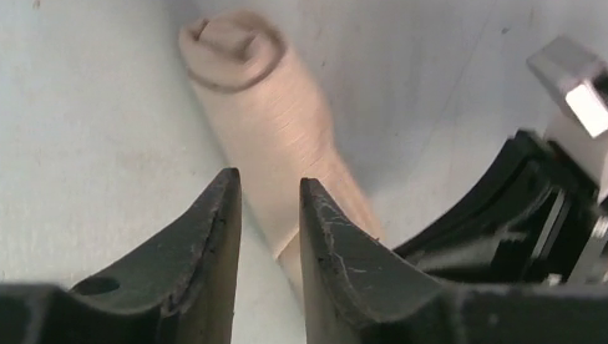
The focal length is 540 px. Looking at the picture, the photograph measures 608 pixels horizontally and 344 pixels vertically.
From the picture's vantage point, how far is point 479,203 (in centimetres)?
30.6

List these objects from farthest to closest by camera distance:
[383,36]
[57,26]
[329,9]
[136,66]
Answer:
1. [383,36]
2. [329,9]
3. [136,66]
4. [57,26]

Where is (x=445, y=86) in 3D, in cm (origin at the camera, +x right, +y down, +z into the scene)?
(11.3, -7.0, 43.4)

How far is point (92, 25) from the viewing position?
0.243 meters

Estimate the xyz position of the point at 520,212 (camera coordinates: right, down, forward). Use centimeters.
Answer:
(11.0, 2.0, 28.3)

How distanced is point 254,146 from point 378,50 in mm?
143

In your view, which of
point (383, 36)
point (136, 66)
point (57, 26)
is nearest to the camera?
point (57, 26)

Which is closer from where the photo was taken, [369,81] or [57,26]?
[57,26]

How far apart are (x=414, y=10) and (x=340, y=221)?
320mm

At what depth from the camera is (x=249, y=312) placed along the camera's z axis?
348 millimetres

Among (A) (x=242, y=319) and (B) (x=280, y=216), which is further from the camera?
(A) (x=242, y=319)

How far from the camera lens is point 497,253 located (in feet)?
0.983

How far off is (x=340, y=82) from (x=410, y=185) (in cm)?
11.7

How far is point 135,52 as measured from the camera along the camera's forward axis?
0.260m

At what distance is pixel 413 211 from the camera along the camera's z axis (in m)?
0.440

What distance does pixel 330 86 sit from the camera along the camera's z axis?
35.2 cm

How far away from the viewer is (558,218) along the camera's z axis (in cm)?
28.1

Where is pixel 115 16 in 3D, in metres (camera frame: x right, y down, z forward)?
(-0.092, -0.075, 0.249)

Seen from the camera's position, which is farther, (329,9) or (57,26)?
(329,9)

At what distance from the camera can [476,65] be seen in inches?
17.97

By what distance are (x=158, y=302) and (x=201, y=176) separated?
0.787 ft

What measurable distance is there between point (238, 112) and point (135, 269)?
189mm

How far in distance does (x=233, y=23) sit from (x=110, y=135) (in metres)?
0.083
